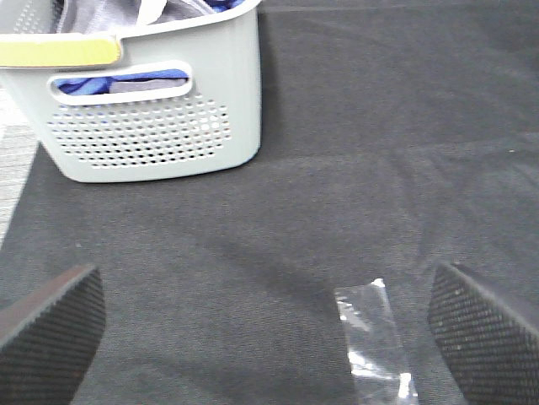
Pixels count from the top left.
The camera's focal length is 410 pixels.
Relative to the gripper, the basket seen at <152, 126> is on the left.
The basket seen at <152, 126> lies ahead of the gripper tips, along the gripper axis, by three hundred four millimetres.
